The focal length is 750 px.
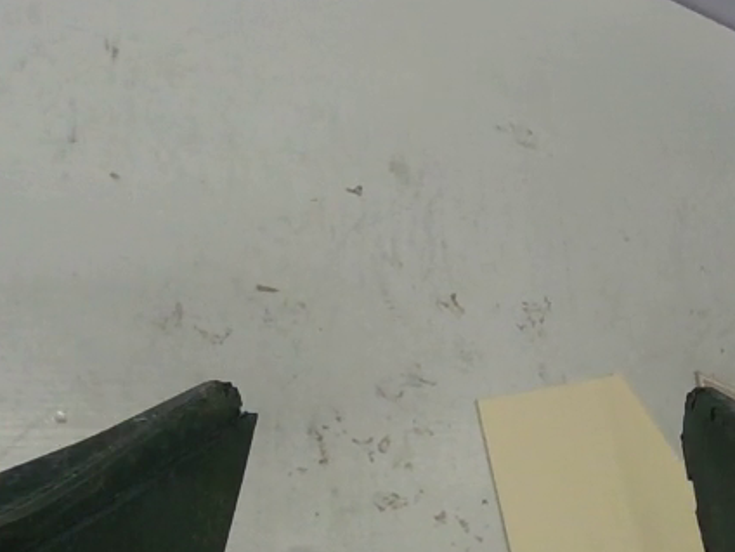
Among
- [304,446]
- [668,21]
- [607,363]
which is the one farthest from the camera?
[668,21]

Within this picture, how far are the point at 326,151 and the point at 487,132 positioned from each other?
0.14 meters

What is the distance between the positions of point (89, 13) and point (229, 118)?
0.294ft

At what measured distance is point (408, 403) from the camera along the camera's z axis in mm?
455

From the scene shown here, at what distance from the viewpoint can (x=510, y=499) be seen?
46.5 cm

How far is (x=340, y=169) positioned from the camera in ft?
1.60

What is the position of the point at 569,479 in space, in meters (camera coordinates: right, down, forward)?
(0.137, 0.138, 0.490)

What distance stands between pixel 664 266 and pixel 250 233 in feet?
1.14

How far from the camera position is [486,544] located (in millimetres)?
447

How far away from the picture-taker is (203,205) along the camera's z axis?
43.9cm

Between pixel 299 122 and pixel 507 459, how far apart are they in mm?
250

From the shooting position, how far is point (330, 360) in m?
0.44

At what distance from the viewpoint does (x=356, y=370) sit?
17.63 inches

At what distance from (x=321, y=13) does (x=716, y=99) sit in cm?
42.2

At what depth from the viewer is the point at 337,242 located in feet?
1.54

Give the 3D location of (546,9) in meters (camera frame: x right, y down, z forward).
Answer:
(0.152, -0.225, 0.629)

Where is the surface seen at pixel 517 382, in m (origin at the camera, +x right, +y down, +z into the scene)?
(0.102, 0.072, 0.496)

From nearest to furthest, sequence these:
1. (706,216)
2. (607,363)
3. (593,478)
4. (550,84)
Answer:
(593,478)
(607,363)
(550,84)
(706,216)

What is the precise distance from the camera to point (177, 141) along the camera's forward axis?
1.458 feet

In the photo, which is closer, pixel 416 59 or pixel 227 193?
pixel 227 193

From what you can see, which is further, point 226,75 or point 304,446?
point 226,75

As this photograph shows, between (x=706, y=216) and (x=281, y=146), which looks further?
(x=706, y=216)

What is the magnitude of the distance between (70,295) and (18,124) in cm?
9.2
